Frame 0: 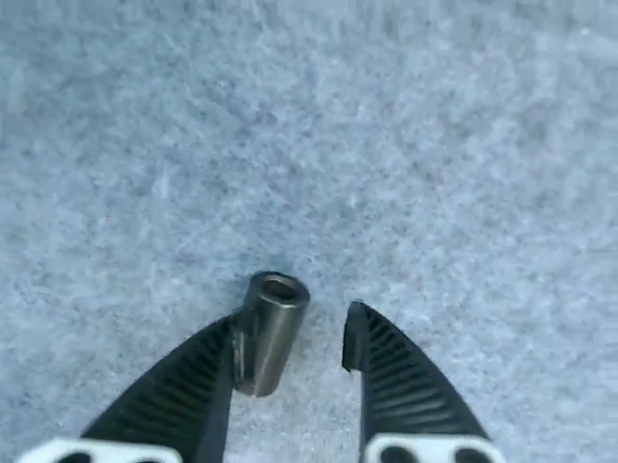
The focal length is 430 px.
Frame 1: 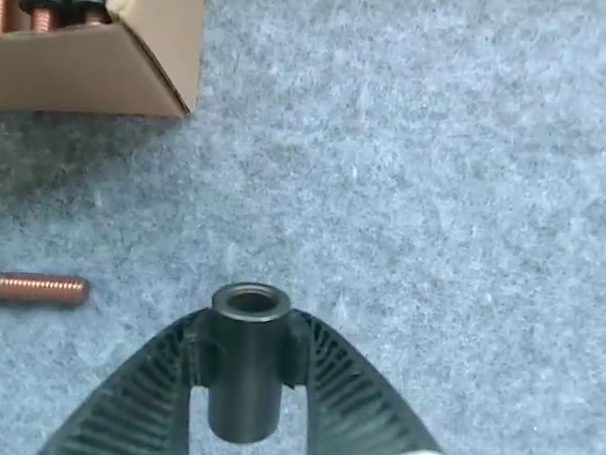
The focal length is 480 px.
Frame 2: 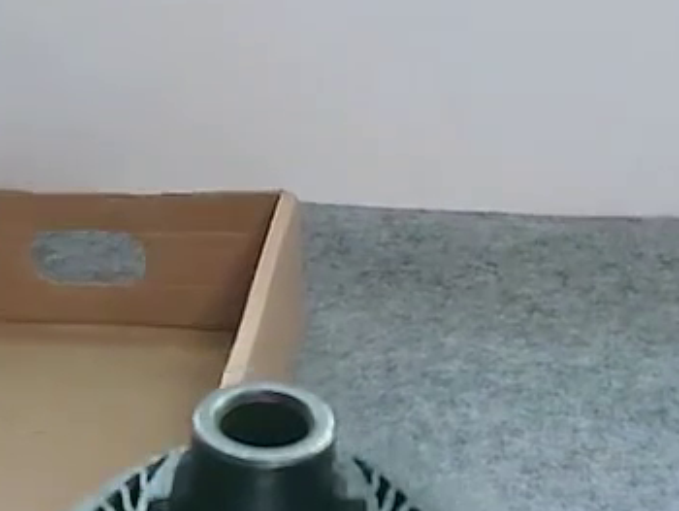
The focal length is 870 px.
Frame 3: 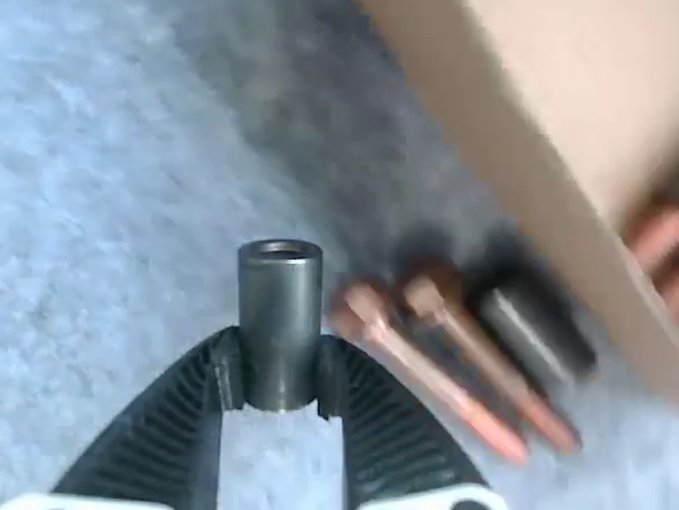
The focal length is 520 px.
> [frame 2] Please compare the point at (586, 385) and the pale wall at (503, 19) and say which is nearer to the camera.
The point at (586, 385) is nearer.
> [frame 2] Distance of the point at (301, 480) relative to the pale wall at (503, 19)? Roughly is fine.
My estimate is 13 inches.
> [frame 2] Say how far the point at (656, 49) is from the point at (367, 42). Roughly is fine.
5 inches or so.
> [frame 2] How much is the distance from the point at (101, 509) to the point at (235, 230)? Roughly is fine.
approx 9 inches
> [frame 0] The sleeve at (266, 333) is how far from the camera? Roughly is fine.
Looks like 5 inches.
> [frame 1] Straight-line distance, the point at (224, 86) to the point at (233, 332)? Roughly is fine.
Roughly 4 inches in a straight line.
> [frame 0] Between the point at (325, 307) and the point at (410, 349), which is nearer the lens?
The point at (410, 349) is in front.
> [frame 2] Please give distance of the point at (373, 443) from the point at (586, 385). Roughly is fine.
Roughly 3 inches in a straight line.
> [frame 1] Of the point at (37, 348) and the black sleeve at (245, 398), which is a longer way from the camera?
The point at (37, 348), it's more distant.
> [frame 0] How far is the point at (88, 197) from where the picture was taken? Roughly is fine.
That's 5 inches.
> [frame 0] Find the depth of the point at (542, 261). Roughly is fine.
I'd say 5 inches.
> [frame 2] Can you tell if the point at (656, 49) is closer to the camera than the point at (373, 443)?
No.
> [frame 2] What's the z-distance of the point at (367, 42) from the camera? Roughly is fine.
About 16 inches.
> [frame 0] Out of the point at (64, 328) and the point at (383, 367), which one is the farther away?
It's the point at (64, 328).
